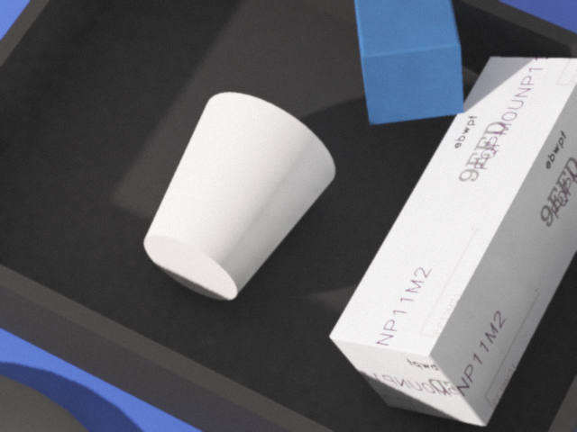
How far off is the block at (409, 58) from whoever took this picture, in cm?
92.6 centimeters
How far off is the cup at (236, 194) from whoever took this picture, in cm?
91.6 centimeters
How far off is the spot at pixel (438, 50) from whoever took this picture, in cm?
92.2 centimeters
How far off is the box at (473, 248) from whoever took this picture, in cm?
88.2 centimeters
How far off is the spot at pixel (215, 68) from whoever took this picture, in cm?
104.8 centimeters
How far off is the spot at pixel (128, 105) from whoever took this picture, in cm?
103.7 centimeters
